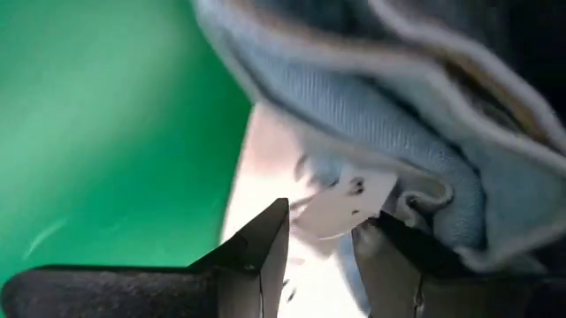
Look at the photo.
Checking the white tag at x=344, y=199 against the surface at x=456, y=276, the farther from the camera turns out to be the white tag at x=344, y=199.
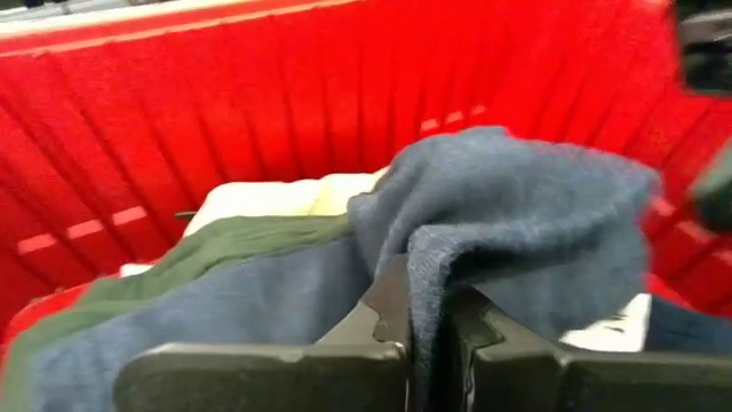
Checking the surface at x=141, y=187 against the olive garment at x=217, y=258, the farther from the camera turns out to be the surface at x=141, y=187.
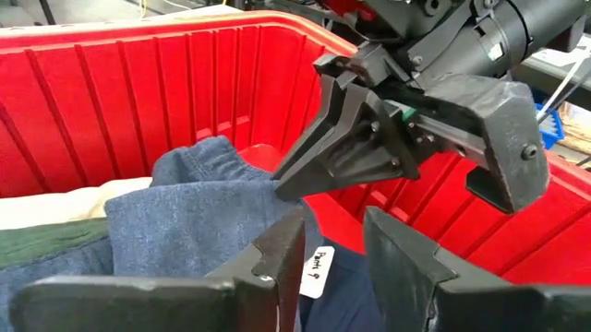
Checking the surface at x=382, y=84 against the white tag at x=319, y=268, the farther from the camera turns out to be the white tag at x=319, y=268.
